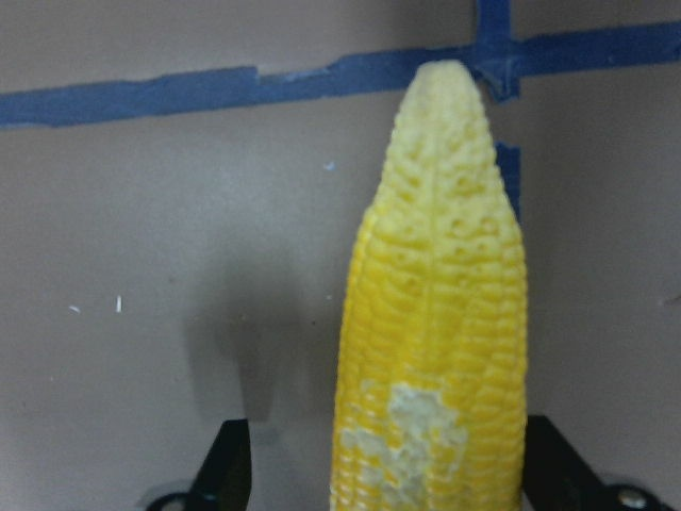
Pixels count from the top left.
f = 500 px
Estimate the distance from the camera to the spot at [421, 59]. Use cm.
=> From the lens, the spot at [421, 59] is about 12.2 cm away.
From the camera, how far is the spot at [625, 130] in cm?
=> As far as I can tell, the spot at [625, 130] is 12.5 cm from the camera.
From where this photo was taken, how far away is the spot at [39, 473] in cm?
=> The z-distance from the camera to the spot at [39, 473] is 16.4 cm.
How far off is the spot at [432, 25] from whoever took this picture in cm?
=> The distance from the camera to the spot at [432, 25] comes out to 11.9 cm.
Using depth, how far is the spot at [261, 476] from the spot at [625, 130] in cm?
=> The spot at [261, 476] and the spot at [625, 130] are 14.9 cm apart.
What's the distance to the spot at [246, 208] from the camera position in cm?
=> The depth at the spot at [246, 208] is 13.4 cm.
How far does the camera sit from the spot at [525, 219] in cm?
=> From the viewpoint of this photo, the spot at [525, 219] is 13.3 cm away.
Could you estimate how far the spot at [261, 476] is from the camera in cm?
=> Looking through the camera, the spot at [261, 476] is about 16.5 cm away.
